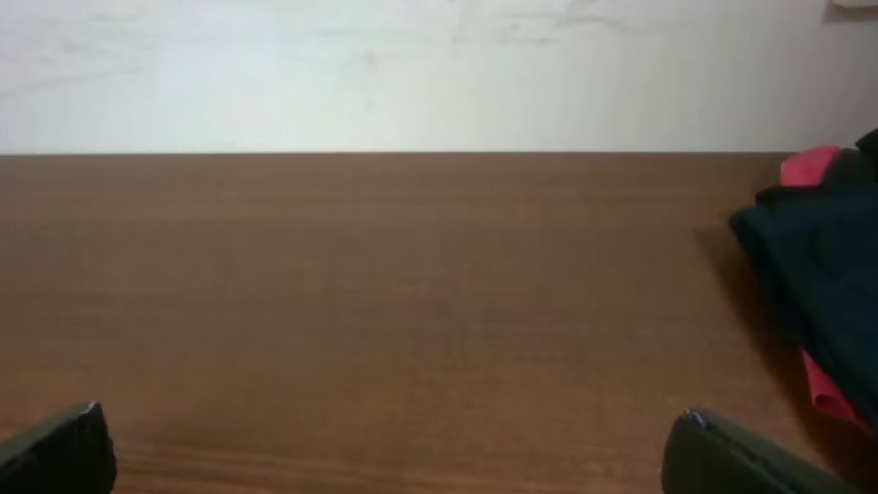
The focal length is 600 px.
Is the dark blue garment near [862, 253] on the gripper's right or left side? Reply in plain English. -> Right, no doubt.
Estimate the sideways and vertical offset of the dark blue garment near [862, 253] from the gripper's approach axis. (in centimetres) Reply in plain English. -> It's 29.8 cm right and 10.3 cm down.
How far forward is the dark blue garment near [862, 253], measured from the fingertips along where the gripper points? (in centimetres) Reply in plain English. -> 25.8 cm from the fingertips.
